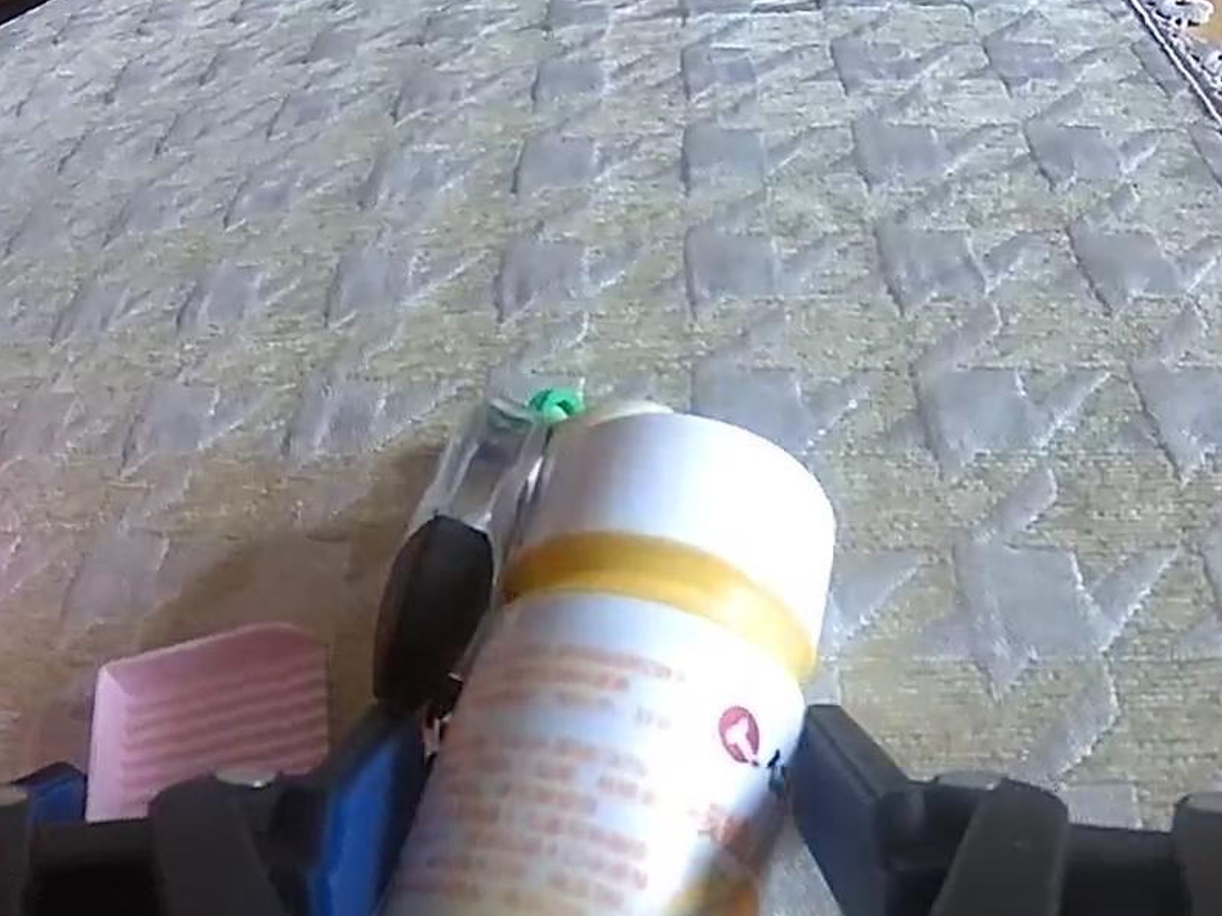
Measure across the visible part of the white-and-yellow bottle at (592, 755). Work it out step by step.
Real span ≈ 3.9 cm
Endpoints: (447, 717), (784, 807)
Span in pixels = √((784 − 447)² + (807 − 717)²) = 349 px
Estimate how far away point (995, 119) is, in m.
0.273
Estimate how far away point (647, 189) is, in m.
0.277
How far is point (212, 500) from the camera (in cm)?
23.1
